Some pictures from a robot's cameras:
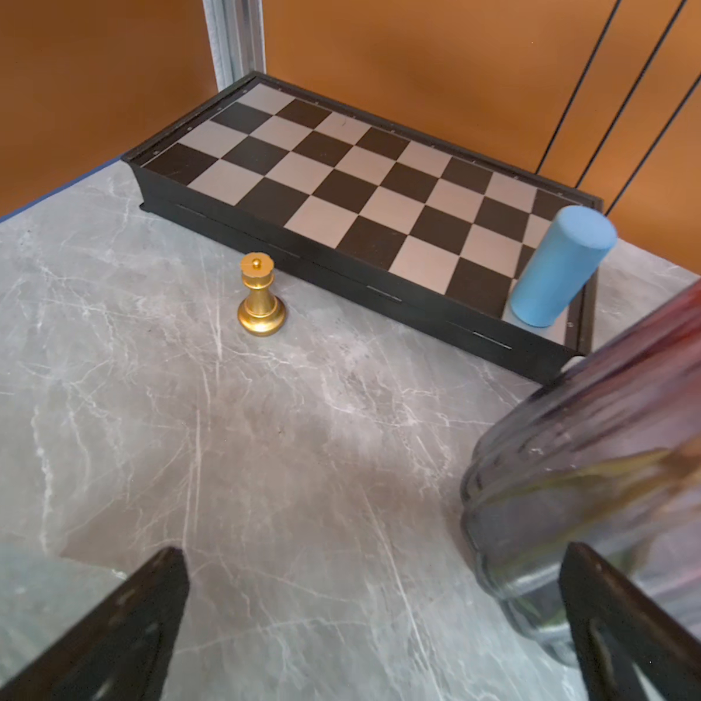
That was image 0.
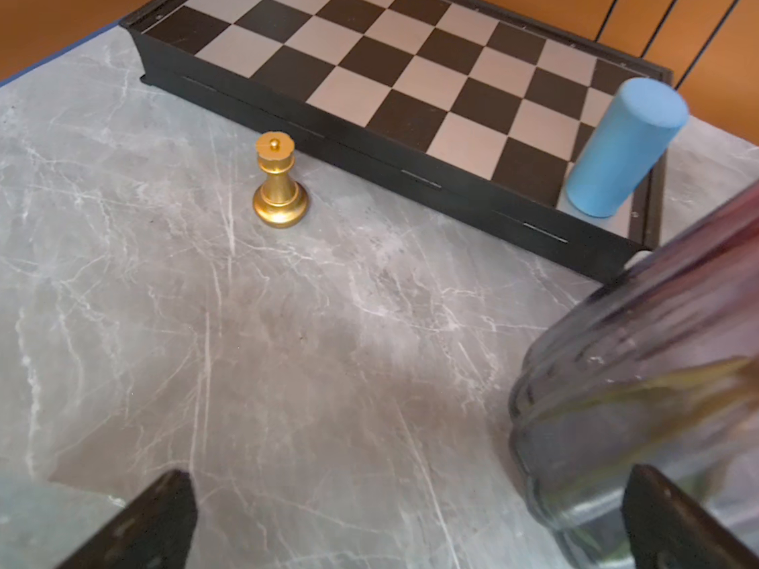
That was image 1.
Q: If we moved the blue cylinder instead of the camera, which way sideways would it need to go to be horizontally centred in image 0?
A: left
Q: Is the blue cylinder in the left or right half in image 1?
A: right
